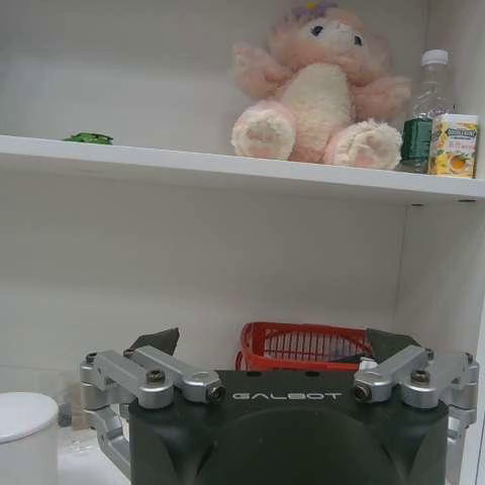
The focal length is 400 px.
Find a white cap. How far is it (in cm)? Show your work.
Pixel: (437, 56)
Edges: (422, 58), (448, 56)
Size in pixels = sqrt((448 - 422)^2 + (58 - 56)^2) = 26 px
Actual size ≈ 3.2 cm
Distance = focal length * actual size / size in pixels = 400 * 3.2 / 26 = 49.2 cm
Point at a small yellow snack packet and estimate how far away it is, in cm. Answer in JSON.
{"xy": [455, 131], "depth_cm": 45.2}
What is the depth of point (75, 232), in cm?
64.2
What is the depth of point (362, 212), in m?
0.648
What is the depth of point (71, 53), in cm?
62.3
